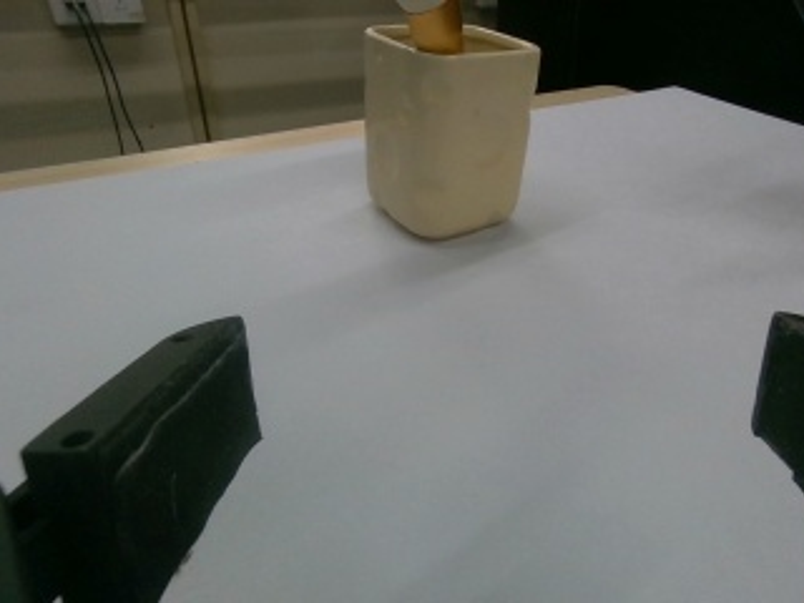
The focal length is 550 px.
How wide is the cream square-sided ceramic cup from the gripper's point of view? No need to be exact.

4 inches

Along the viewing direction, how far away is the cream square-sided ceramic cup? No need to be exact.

11 inches

